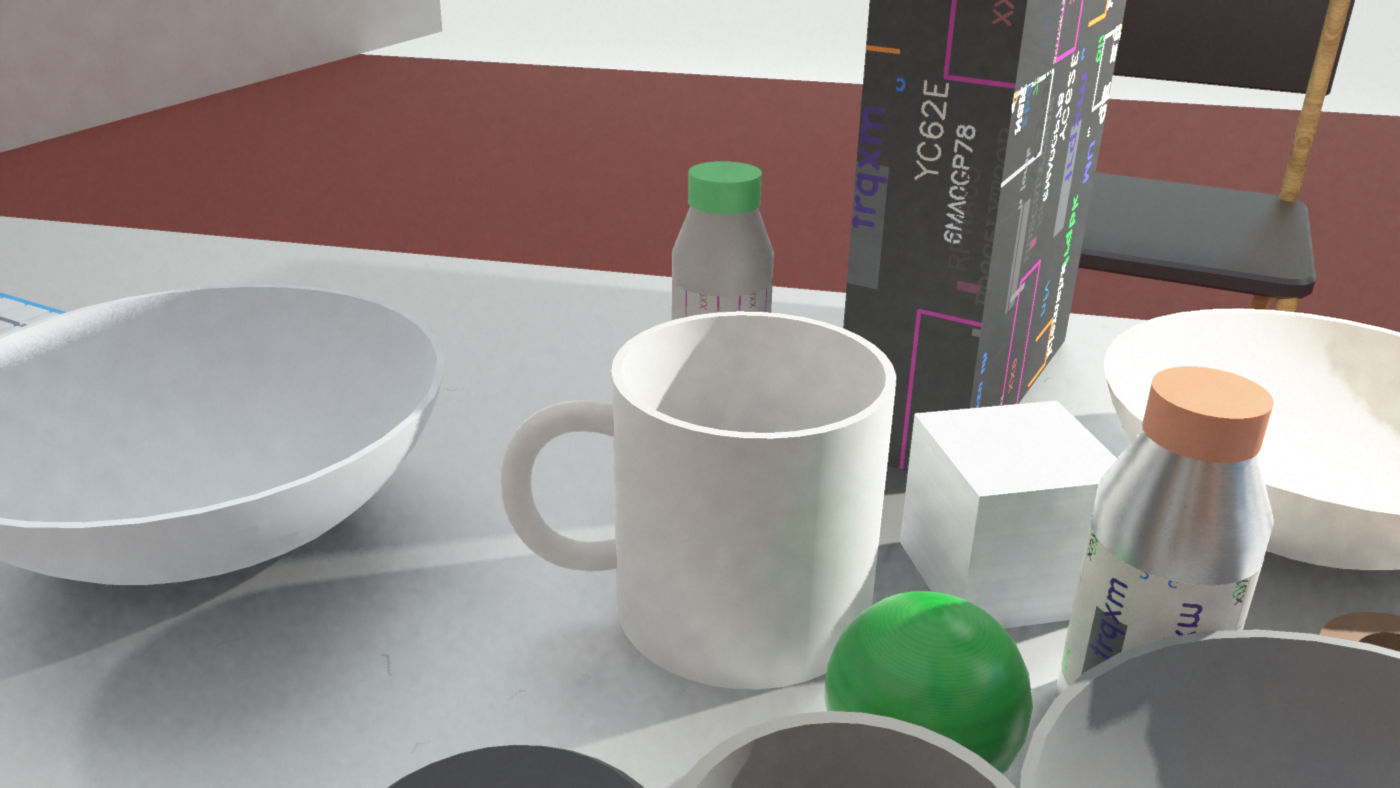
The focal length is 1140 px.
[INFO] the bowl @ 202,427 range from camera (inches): 19.1
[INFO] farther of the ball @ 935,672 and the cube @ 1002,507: cube
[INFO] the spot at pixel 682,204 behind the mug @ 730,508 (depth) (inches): 115.1
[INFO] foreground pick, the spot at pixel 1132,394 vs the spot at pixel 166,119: spot at pixel 1132,394
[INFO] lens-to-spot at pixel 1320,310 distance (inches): 103.8
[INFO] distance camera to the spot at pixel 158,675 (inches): 14.2
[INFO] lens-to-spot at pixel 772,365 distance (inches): 15.8
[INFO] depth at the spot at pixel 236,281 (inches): 25.7
